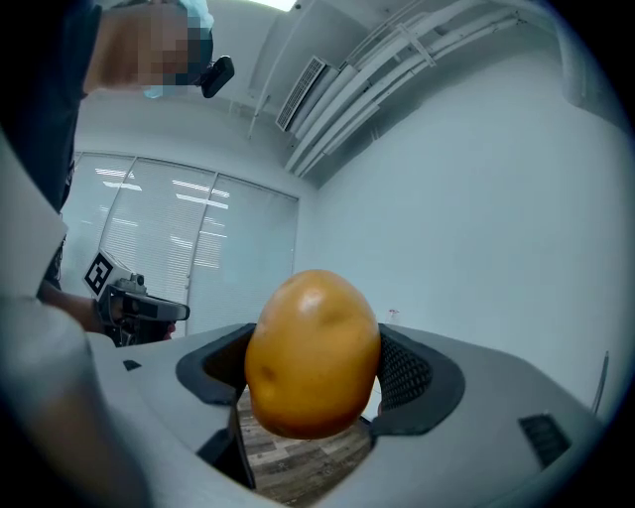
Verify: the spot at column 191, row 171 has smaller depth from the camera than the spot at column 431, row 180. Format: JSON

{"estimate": false}

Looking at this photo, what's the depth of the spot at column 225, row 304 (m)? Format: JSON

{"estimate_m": 1.3}

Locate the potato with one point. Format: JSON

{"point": [313, 352]}

